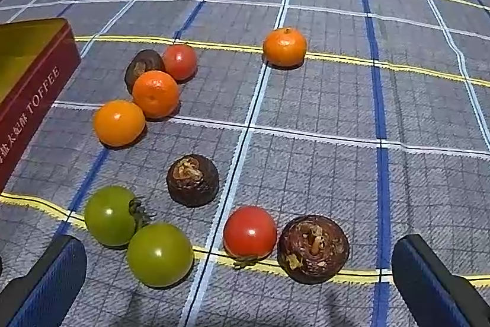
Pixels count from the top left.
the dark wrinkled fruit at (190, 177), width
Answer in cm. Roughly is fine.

3 centimetres

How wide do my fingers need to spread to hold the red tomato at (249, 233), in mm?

30 millimetres

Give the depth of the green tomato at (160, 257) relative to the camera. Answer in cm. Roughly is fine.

18 centimetres

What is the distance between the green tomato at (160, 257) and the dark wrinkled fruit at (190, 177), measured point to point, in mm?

62 millimetres

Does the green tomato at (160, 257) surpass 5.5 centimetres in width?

No

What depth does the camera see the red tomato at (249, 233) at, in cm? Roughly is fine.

19 centimetres

